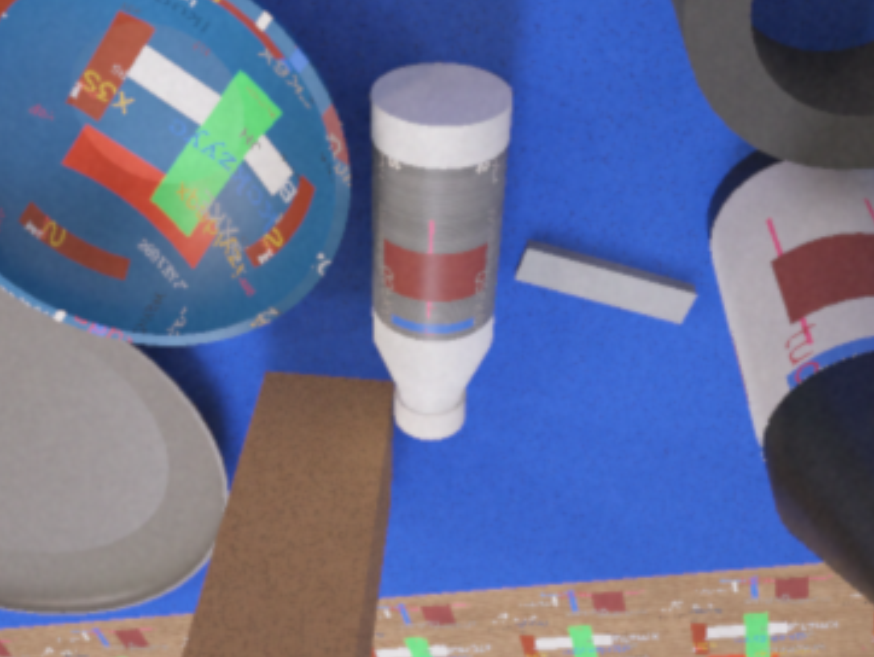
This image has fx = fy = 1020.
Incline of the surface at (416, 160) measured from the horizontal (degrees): 16
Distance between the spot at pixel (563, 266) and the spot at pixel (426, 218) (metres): 0.081
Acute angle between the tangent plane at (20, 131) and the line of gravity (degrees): 52
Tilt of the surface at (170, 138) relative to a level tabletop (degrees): 0
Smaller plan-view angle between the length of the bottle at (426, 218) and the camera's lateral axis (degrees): 88
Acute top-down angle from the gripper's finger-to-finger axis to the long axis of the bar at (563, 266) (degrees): 15
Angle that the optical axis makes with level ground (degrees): 51
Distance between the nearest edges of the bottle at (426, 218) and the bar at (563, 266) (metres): 0.012
